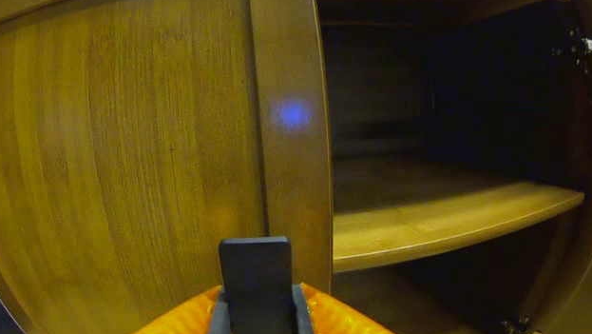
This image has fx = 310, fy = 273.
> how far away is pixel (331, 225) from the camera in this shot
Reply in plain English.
Looks like 0.153 m.
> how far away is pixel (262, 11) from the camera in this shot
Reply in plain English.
Looks like 0.124 m.
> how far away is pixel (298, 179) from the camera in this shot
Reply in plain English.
Looks like 0.144 m.
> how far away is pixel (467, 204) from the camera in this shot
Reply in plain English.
Looks like 0.233 m.
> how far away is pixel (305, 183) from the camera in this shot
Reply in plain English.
Looks like 0.145 m.
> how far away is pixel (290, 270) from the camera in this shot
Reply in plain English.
Looks like 0.120 m.
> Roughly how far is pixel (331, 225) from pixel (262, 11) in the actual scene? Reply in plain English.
About 0.124 m.
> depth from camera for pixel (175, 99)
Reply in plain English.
0.131 m from the camera.
